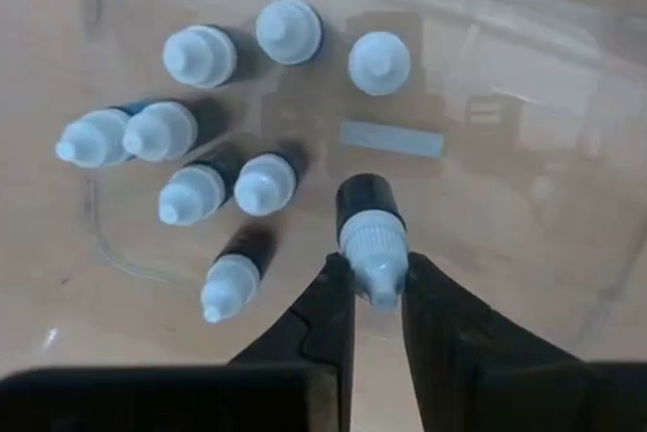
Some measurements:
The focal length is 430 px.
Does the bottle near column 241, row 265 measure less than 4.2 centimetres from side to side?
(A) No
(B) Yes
B

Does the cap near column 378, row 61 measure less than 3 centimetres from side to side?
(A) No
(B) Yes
B

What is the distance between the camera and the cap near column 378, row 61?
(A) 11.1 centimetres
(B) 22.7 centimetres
A

